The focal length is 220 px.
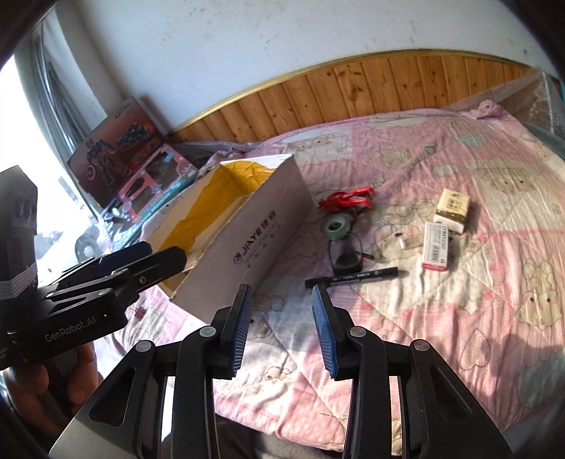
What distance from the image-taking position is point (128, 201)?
0.754 metres

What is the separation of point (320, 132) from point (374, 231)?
0.485 m

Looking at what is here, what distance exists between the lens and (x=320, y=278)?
1.006ft

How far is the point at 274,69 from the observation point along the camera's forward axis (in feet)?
1.893

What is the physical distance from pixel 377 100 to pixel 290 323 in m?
0.693

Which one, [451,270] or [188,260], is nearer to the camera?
[451,270]

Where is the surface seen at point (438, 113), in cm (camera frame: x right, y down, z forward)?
(51.8, -39.3, 48.7)

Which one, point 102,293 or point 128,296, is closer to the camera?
point 102,293

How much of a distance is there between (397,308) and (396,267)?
2.27 inches

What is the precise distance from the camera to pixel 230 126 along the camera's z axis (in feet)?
2.599

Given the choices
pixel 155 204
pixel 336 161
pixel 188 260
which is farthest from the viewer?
pixel 155 204

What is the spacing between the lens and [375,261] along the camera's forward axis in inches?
11.65

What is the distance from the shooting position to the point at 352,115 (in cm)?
62.9

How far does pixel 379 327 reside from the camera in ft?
0.754

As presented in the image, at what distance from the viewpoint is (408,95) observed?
50.4cm

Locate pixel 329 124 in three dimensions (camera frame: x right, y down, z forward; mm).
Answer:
(172, -380, 671)

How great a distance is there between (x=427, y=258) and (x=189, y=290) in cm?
31.5

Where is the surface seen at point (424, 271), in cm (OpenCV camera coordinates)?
(19.9, 5.1, 24.8)

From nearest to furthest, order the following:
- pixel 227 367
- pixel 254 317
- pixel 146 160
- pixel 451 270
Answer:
pixel 227 367
pixel 451 270
pixel 254 317
pixel 146 160

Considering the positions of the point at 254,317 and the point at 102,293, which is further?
the point at 254,317

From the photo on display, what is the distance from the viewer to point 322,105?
63.5 centimetres

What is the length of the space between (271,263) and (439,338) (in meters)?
0.286

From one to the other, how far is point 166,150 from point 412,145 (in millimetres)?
920
